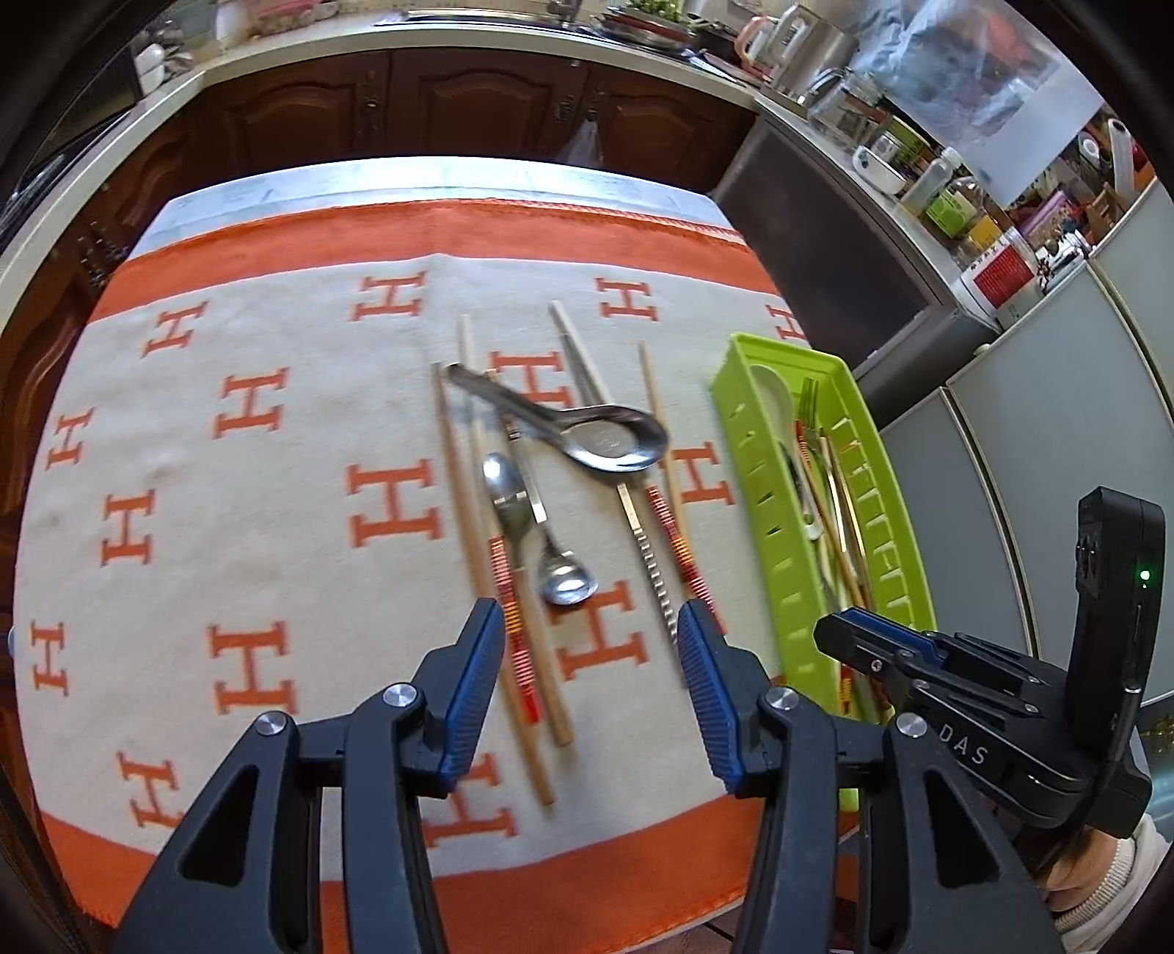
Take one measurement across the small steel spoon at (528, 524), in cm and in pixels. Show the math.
Actual span: about 8.8 cm
Edge pixels: (485, 457), (578, 603)
Span in the image = sqrt((578 - 485)^2 + (603 - 457)^2) = 173 px
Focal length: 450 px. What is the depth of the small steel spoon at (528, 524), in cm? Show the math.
Distance = focal length * actual span / span in the image = 450 * 8.8 / 173 = 22.9 cm
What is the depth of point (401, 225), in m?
0.292
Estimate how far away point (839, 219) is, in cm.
57.8
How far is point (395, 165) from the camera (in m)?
0.335
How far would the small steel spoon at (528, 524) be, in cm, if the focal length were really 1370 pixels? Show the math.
Distance = focal length * actual span / span in the image = 1370 * 8.8 / 173 = 69.7 cm
